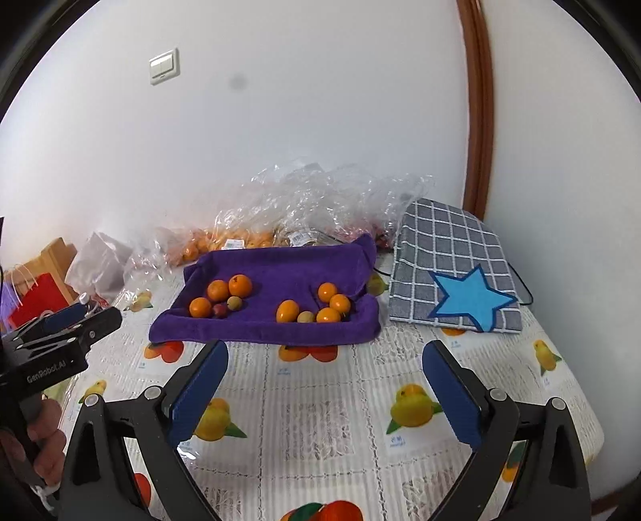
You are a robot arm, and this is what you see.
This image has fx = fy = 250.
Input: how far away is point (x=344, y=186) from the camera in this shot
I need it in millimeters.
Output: 441
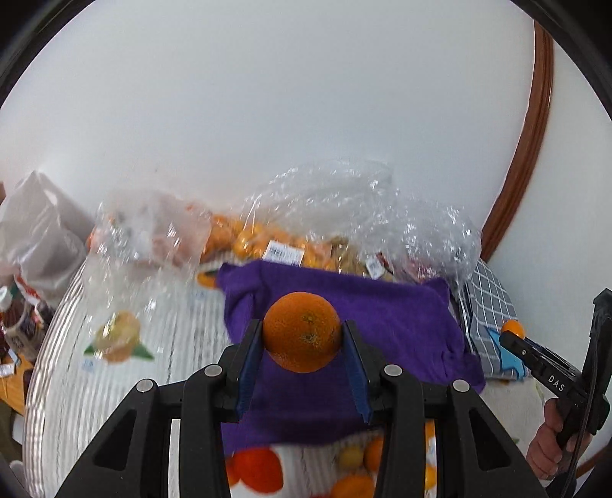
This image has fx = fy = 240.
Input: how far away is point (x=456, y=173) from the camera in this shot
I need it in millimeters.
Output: 457
